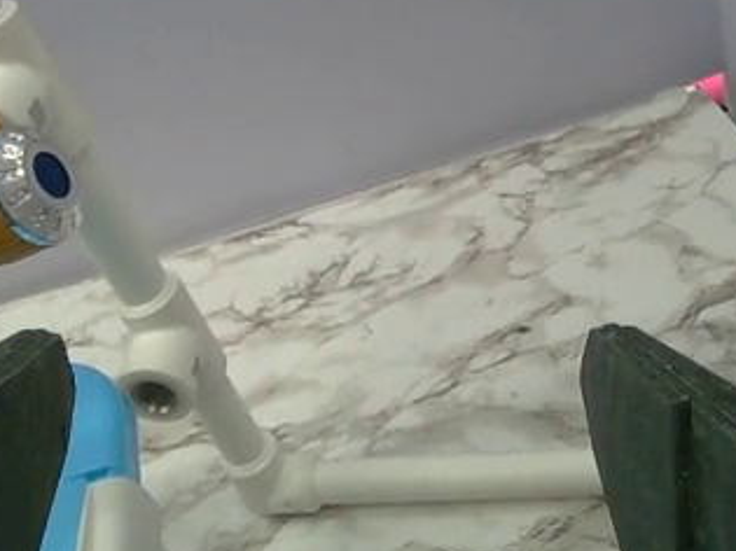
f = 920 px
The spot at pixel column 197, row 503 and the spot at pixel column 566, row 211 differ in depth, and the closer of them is the spot at pixel column 197, row 503.
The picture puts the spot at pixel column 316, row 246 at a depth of 0.729 m.
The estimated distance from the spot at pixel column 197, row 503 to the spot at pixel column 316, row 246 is 0.237 m.
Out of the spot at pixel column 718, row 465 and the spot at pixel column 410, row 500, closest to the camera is the spot at pixel column 718, row 465.
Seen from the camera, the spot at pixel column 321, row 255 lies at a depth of 0.719 m.
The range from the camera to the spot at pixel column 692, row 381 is 0.114 m.
